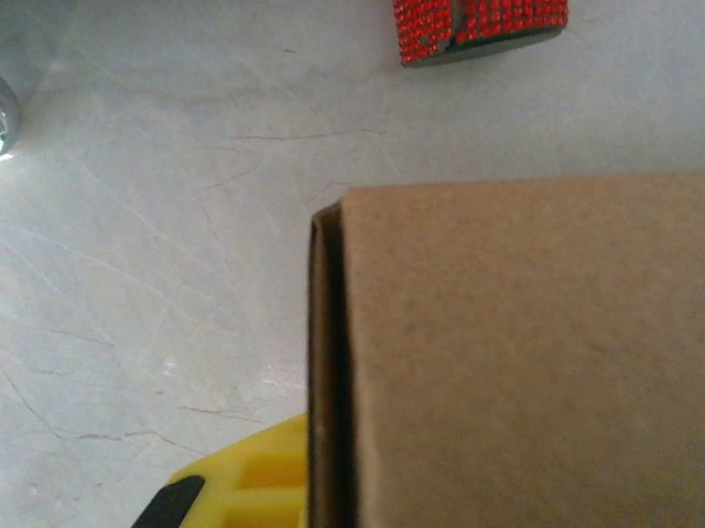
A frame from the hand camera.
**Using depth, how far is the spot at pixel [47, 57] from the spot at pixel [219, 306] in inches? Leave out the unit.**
3.4

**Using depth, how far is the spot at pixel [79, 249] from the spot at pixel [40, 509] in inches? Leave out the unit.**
4.4

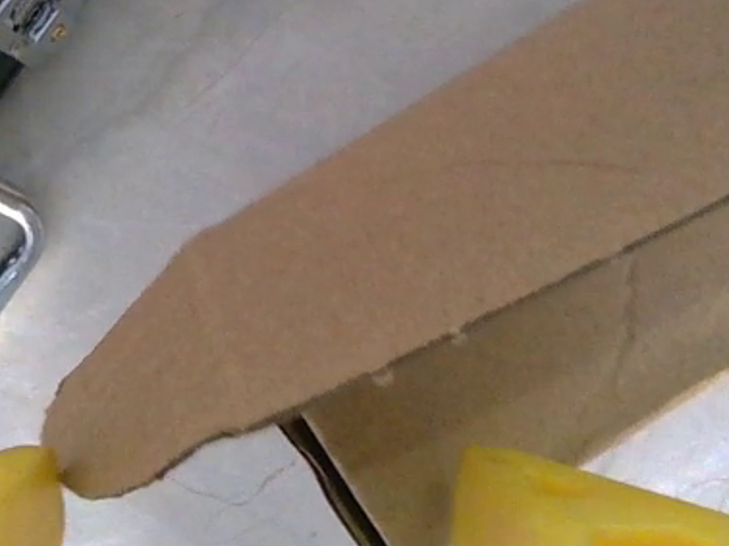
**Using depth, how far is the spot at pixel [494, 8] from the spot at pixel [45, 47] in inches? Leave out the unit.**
5.5

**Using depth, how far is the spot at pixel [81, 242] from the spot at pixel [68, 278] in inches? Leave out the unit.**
0.5

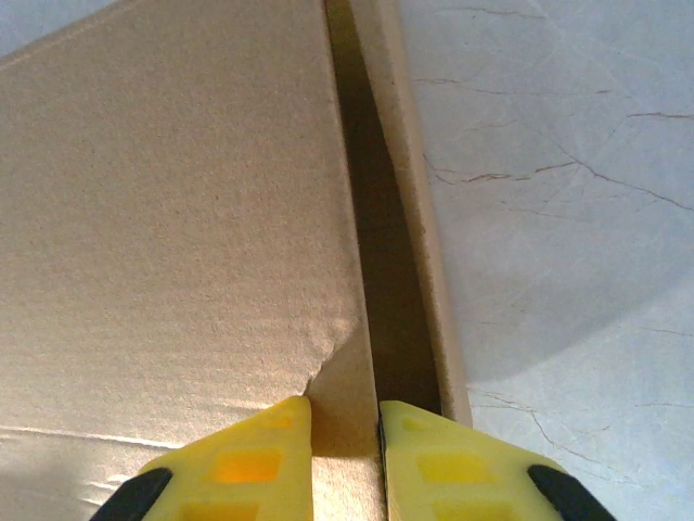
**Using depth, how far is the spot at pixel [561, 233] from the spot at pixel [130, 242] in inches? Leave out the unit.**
5.2

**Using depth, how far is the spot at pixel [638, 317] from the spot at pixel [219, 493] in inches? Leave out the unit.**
4.9

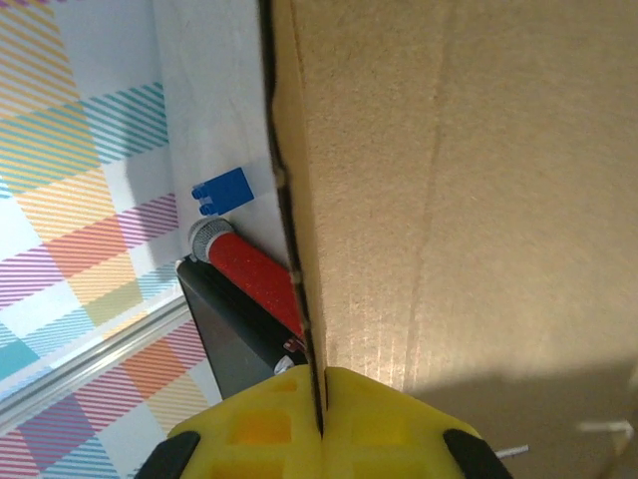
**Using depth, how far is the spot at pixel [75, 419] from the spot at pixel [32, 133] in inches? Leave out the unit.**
21.1

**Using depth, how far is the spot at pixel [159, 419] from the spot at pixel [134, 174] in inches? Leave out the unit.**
18.3

